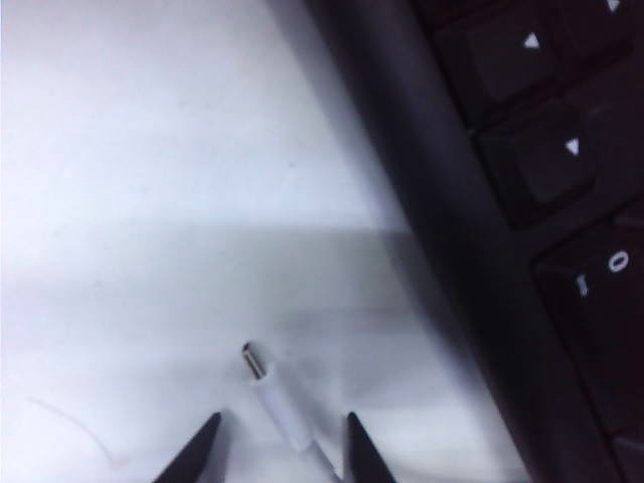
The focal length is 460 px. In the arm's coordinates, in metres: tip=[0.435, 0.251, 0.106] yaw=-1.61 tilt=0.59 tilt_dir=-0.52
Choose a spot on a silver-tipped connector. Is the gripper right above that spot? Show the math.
Silver-tipped connector: pixel (252, 359)
Where the gripper would land: (280, 408)
Offset right in the image ≈ -0.006 m
Offset up in the image ≈ 0.011 m
Image right, in the arm's axes = (cos(yaw), sin(yaw)) = (cos(-1.61), sin(-1.61)) = (-0.039, -0.999)
Image up, in the arm's axes = (-sin(yaw), cos(yaw)) = (0.999, -0.039)
Move = offset right × image right + offset up × image up = -0.006 × (-0.039, -0.999) + 0.011 × (0.999, -0.039) = (0.011, 0.006) m
New position = tip + move = (0.435, 0.251) + (0.011, 0.006) = (0.446, 0.257) m
Length of the move = √(0.011² + 0.006²) = 0.013 m
Lined up (within 0.02 m)? 0.013 < 0.02, so yes
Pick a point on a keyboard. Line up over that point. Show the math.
Keyboard: pixel (501, 108)
Where the gripper would land: (280, 408)
Offset right in the image ≈ 0.034 m
Offset up in the image ≈ 0.062 m
Image right, in the arm's axes = (cos(yaw), sin(yaw)) = (cos(-1.61), sin(-1.61)) = (-0.039, -0.999)
Image up, in the arm's axes = (-sin(yaw), cos(yaw)) = (0.999, -0.039)
Move = offset right × image right + offset up × image up = 0.034 × (-0.039, -0.999) + 0.062 × (0.999, -0.039) = (0.061, -0.036) m
New position = tip + move = (0.435, 0.251) + (0.061, -0.036) = (0.496, 0.215) m
Length of the move = √(0.061² + (-0.036)²) = 0.071 m
Lined up already (within 0.02 m)? 0.071 ≥ 0.02, so no
